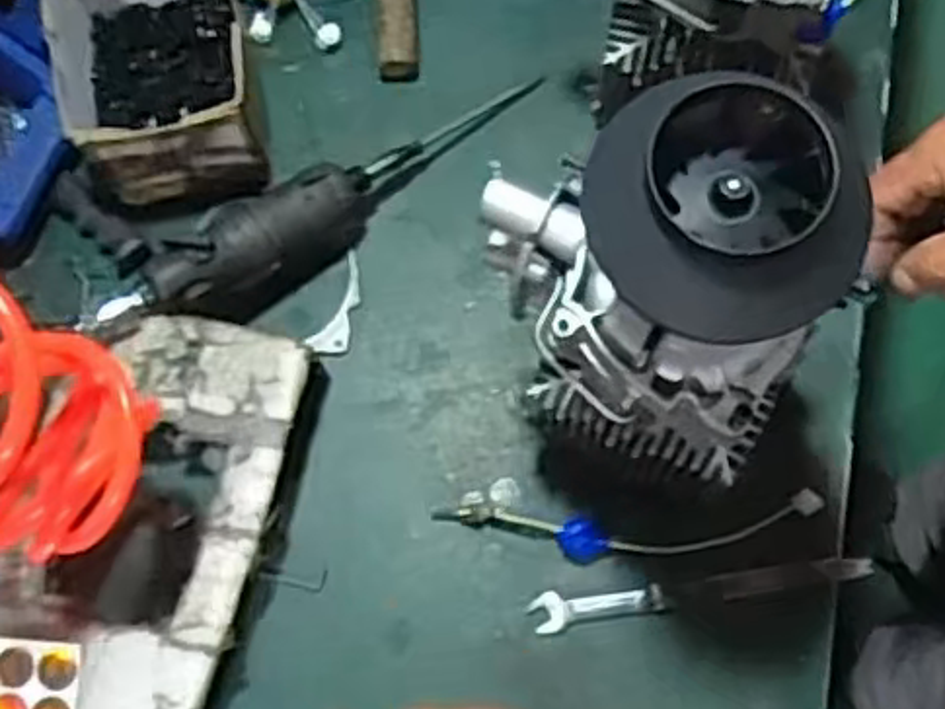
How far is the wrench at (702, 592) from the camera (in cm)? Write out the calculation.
Opposite edges: (527, 612), (875, 571)
Actual size across the view ≈ 21.4 cm
Apparent size = √((875 - 527)² + (612 - 571)²) = 350 px
Focal length ≈ 1110 px
Distance = focal length × actual size / apparent size = 1110 × 21.4 / 350 = 67.9 cm
